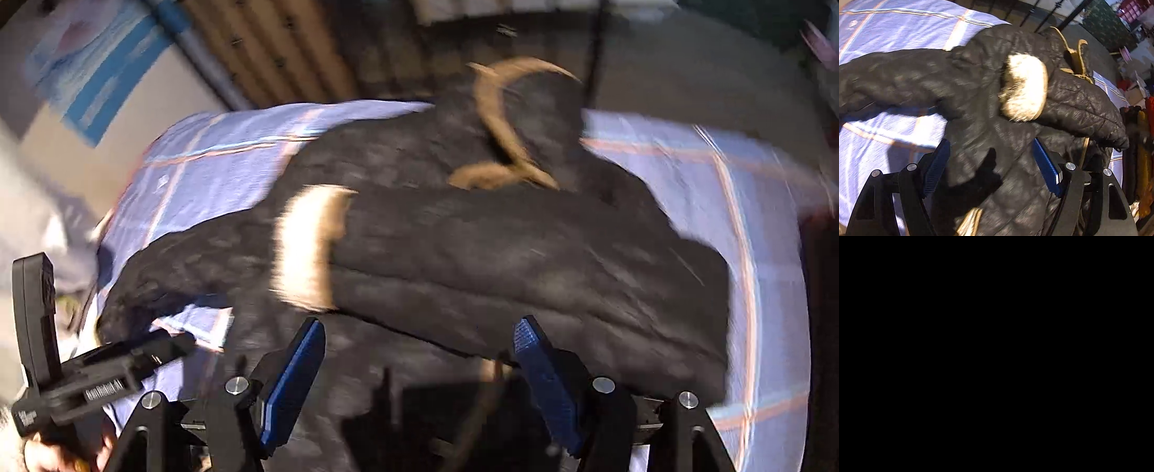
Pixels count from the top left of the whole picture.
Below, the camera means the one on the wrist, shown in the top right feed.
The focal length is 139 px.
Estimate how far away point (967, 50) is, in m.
0.216
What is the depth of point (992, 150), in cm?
17.4
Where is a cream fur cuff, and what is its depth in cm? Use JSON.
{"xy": [1023, 86], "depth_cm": 18.7}
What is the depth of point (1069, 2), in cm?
94.7
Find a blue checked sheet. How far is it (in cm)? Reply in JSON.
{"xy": [886, 25], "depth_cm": 22.2}
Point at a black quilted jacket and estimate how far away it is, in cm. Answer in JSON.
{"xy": [969, 90], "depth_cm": 18.5}
